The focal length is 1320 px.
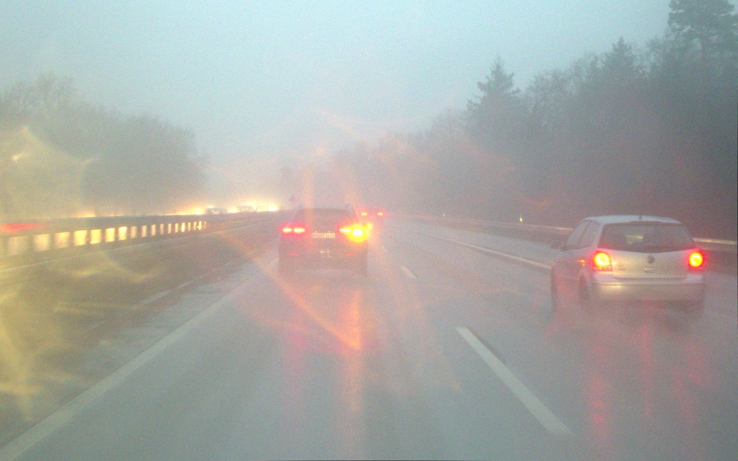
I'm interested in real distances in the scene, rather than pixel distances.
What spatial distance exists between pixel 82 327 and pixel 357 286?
12.9 metres

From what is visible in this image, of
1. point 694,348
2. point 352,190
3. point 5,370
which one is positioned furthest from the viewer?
point 352,190

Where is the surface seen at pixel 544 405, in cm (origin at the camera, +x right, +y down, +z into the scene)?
(137, 138, 1017)

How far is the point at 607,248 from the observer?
1626cm

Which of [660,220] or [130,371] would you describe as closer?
[130,371]

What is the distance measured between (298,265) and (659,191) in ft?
35.6

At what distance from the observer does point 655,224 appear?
16194 mm

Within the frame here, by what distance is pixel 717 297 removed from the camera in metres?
16.2

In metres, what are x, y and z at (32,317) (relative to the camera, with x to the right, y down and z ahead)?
(-3.55, 0.97, 13.98)

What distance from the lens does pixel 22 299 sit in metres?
14.1

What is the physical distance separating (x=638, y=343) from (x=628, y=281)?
761 millimetres

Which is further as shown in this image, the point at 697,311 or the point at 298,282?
the point at 298,282

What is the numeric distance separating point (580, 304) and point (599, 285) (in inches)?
12.9

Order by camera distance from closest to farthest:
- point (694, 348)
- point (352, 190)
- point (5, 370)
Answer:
point (5, 370), point (694, 348), point (352, 190)

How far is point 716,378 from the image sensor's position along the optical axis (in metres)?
16.0

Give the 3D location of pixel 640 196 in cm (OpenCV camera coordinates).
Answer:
(338, -36, 1626)

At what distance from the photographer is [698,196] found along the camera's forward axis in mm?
16194

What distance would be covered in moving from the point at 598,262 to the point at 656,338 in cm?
115

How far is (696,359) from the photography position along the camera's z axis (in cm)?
1608

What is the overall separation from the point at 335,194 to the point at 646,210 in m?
10.5

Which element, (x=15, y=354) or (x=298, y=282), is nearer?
(x=15, y=354)

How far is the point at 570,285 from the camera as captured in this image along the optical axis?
16356 millimetres

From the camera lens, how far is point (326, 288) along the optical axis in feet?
84.8
